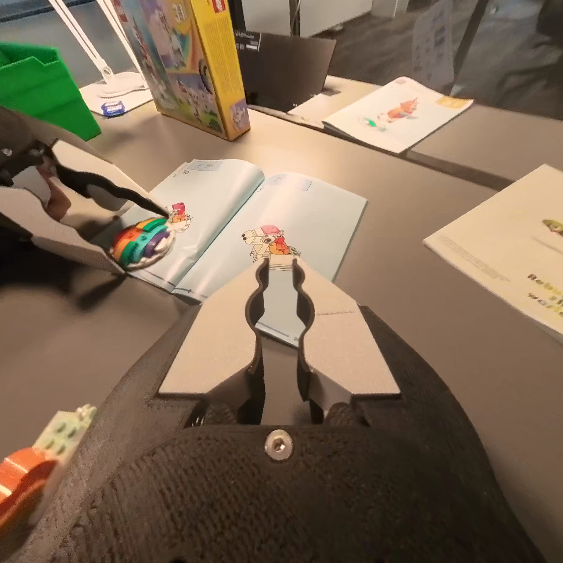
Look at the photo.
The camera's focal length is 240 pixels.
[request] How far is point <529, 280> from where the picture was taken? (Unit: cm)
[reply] ~17.6 cm.
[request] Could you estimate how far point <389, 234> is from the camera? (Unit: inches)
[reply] ~8.5 in.
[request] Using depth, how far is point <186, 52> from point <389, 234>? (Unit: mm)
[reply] ~317 mm.
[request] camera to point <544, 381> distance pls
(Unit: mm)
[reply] ~141 mm.
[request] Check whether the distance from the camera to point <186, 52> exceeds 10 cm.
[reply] Yes.
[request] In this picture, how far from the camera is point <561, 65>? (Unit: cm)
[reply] ~166.7 cm.
